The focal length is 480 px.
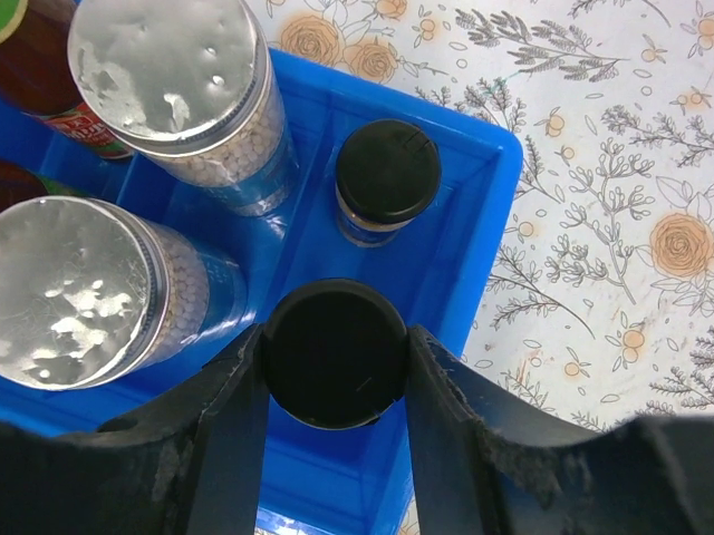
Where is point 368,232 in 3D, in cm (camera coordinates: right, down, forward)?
(0.5, -1.6, 22.8)

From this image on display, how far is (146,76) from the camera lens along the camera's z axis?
138 mm

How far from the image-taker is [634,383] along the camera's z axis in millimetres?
298

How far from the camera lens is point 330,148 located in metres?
0.272

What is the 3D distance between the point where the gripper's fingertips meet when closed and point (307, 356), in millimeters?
20

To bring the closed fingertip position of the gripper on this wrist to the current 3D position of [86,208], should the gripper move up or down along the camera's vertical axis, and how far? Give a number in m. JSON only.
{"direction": "up", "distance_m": 0.037}

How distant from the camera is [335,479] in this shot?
251mm

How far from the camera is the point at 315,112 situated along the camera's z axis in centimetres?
23.8

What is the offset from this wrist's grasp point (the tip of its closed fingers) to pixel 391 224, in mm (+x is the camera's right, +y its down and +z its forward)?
(19, -37, 44)

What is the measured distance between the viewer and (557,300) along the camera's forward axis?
0.299 m

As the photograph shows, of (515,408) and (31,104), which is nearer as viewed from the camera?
(515,408)

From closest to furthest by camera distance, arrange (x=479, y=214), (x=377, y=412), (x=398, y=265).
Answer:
(x=377, y=412), (x=479, y=214), (x=398, y=265)

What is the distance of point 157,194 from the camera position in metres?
0.268

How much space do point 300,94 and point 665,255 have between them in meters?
0.242

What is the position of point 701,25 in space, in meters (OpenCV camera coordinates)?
(0.218, -0.154, 0.312)

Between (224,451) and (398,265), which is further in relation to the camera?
(398,265)

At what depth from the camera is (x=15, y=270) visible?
13.5 centimetres

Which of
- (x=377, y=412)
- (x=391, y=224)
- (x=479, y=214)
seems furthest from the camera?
(x=479, y=214)

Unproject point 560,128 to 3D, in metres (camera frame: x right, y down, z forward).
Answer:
(0.127, -0.087, 0.305)

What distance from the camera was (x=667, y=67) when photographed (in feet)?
1.015

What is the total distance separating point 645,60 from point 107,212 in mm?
327

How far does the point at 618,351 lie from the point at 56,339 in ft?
0.977

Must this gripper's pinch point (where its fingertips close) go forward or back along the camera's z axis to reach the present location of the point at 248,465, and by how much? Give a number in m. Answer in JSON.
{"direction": "back", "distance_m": 0.047}

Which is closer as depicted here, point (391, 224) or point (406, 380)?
point (406, 380)

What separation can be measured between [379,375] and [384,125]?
0.101m

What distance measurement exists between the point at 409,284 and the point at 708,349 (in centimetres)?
18.9
